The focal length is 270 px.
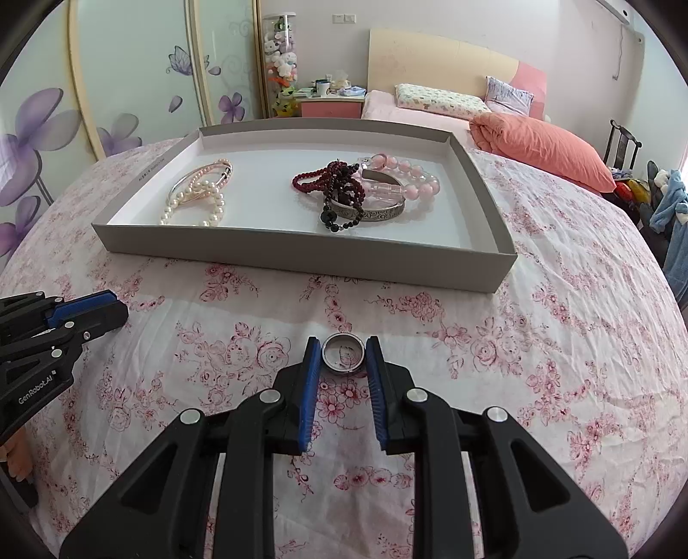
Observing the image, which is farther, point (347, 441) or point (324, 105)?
point (324, 105)

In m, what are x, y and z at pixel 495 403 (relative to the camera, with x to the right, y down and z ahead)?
(0.077, 0.063, 0.108)

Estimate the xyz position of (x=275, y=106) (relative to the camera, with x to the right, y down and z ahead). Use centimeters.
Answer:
(-54.7, -138.1, 174.9)

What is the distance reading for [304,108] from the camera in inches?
64.07

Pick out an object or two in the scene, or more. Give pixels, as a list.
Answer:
- smooth metal ring (343, 354)

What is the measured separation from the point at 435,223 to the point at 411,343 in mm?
104

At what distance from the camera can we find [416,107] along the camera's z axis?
1.373m

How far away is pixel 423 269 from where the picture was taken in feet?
0.466

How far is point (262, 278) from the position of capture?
15.9 centimetres

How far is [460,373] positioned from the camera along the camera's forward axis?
0.121 m

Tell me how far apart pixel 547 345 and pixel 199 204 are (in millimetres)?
295

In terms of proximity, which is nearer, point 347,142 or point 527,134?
point 347,142

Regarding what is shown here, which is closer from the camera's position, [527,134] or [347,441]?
[347,441]

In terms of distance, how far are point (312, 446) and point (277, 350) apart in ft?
0.169

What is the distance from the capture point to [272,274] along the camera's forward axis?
0.528 ft

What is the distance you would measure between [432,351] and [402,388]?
0.053m

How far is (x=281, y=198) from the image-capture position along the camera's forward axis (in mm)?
213

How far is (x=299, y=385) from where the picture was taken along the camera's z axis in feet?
0.277
